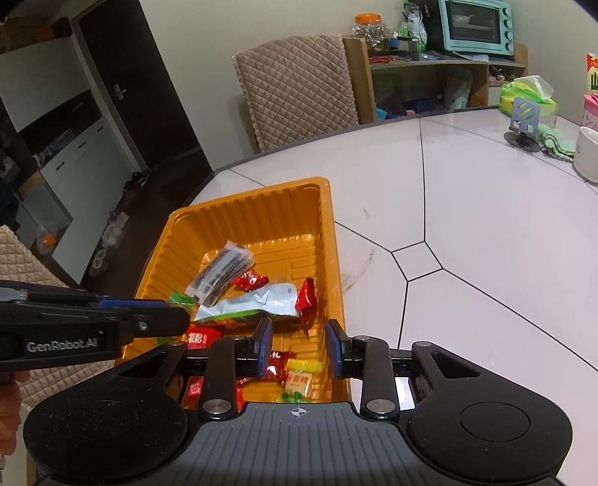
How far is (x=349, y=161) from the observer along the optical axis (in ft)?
1.497

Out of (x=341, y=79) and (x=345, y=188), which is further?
(x=341, y=79)

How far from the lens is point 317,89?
95.7 centimetres

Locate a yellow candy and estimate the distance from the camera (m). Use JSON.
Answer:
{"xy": [299, 379], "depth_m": 0.223}

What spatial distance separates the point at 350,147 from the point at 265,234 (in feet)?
0.854

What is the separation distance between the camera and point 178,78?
39.41 inches

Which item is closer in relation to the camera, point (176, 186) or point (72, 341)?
point (72, 341)

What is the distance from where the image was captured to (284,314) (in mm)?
247

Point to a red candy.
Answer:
[276,360]

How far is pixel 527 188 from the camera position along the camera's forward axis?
1.046 feet

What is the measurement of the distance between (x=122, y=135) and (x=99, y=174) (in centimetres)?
63.1

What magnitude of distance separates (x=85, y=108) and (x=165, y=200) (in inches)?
53.55

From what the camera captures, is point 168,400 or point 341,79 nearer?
point 168,400

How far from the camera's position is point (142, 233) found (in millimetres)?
1910

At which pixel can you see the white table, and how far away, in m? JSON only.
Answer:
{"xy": [467, 224], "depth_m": 0.307}

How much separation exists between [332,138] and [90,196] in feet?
7.341

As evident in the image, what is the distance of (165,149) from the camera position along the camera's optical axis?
262.5cm

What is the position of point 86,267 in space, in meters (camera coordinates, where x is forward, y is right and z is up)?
(1.679, -1.618, -0.068)

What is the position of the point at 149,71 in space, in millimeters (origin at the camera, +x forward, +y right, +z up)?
(1985, -1467, 1826)

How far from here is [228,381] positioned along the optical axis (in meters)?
0.067
